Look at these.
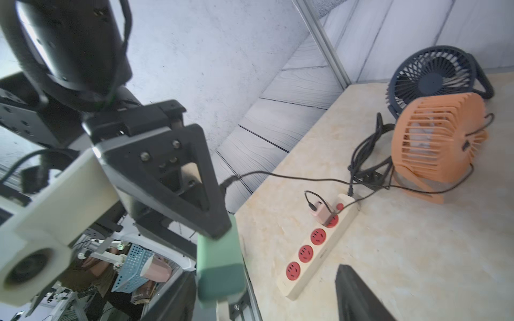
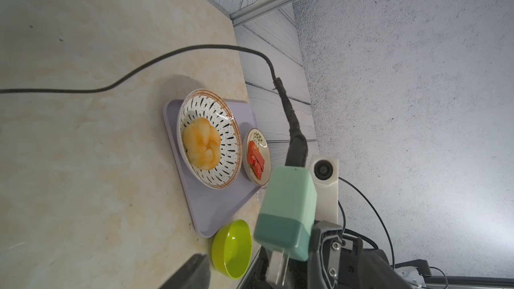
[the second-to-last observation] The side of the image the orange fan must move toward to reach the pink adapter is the left.
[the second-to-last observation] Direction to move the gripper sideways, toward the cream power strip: right.
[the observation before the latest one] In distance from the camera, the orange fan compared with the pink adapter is closer.
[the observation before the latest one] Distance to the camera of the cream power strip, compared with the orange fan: farther.
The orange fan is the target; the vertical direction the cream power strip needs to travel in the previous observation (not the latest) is up.
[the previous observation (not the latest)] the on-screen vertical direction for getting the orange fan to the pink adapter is down
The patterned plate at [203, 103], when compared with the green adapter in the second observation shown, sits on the left.
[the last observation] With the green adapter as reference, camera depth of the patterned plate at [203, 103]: farther.
